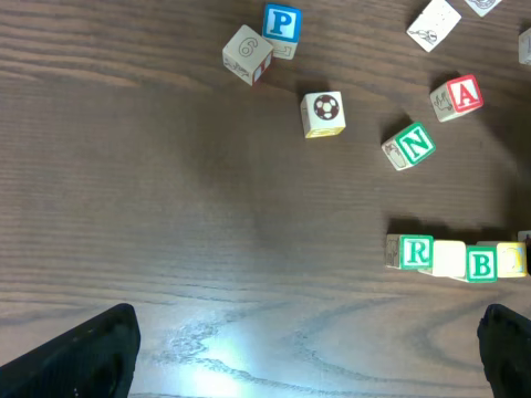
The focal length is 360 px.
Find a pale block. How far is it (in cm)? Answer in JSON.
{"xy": [321, 105], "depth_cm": 29.4}
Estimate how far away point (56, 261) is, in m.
0.28
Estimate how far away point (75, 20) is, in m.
0.30
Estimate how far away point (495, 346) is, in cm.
8.5
